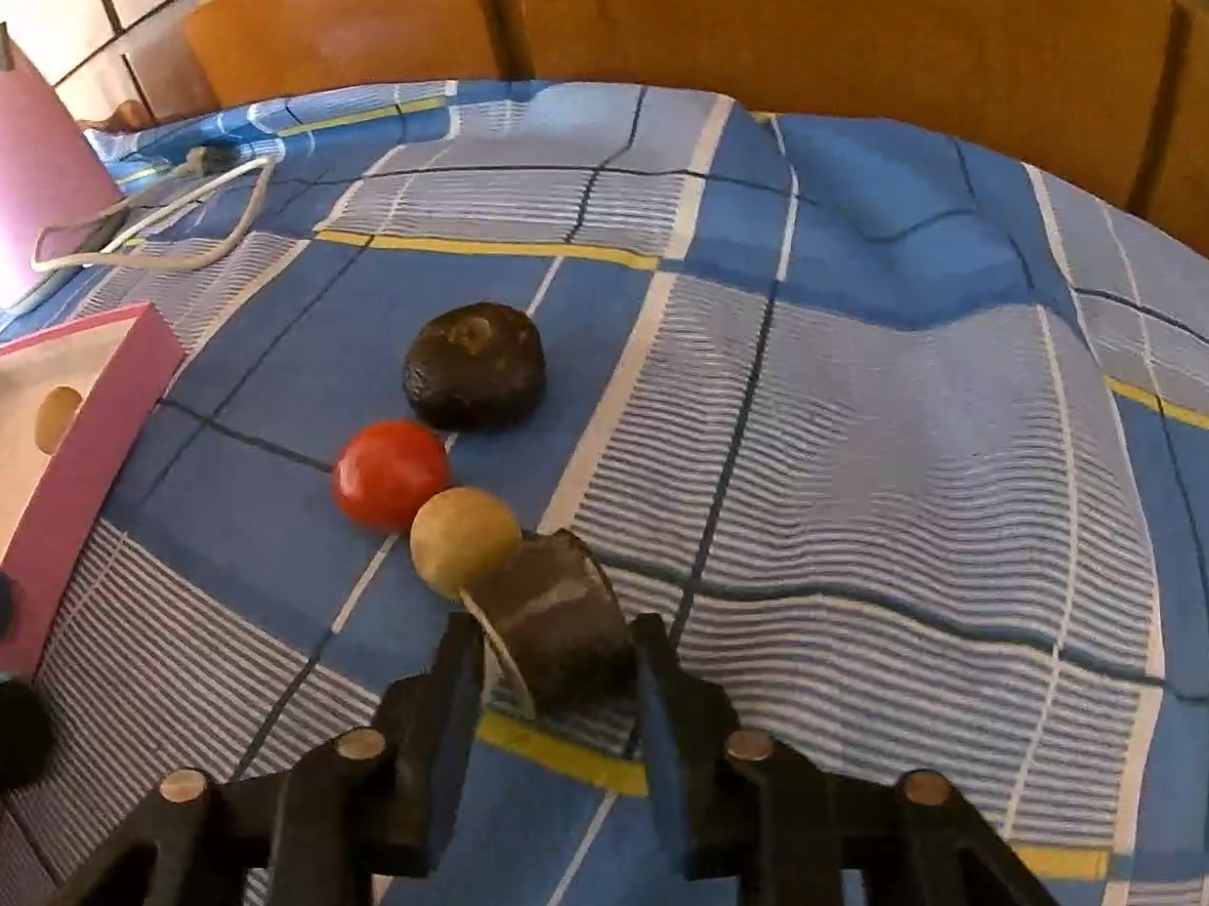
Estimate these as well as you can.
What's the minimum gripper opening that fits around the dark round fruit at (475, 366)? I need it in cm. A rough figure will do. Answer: Best guess: 4 centimetres.
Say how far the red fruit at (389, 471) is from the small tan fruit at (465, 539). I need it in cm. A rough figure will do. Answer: approx 3 centimetres
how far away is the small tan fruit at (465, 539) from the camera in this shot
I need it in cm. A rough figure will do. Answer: The camera is 13 centimetres from the small tan fruit at (465, 539).
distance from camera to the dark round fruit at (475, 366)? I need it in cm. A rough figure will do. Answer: The depth is 16 centimetres.
